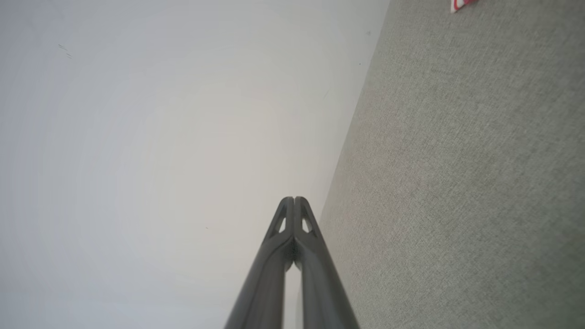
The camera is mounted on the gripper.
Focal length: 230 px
Is the spot at pixel 478,118 nearer the camera than the spot at pixel 248,72 is? Return a boolean.
Answer: true
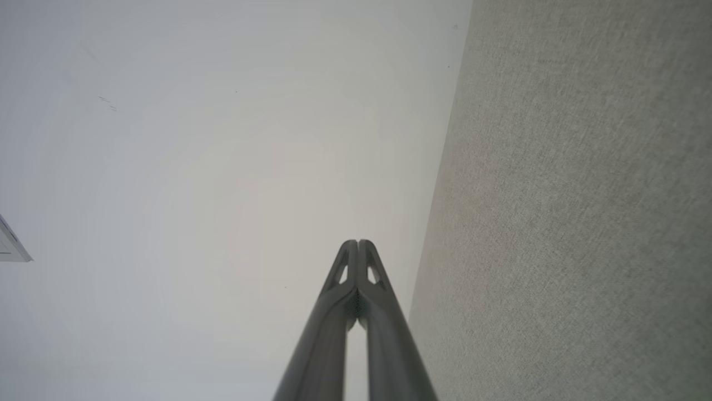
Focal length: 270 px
Is the spot at pixel 580,82 nearer the camera than the spot at pixel 55,195 is? Return a boolean.
Answer: true
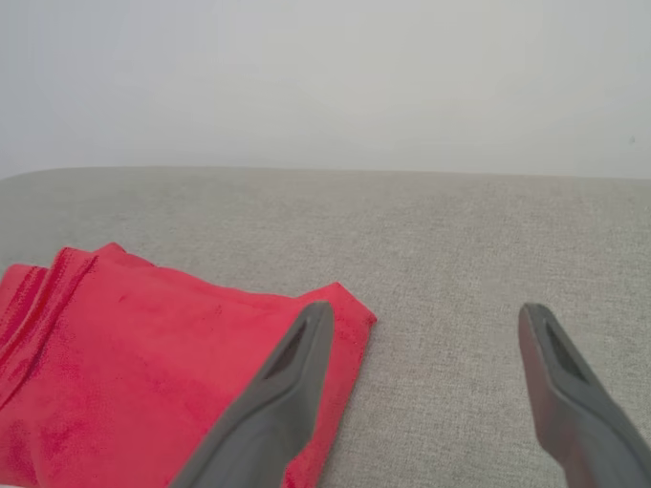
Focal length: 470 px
Is the spot at pixel 177,265 nearer the camera than the spot at pixel 186,442 is? Return a boolean.
Answer: false
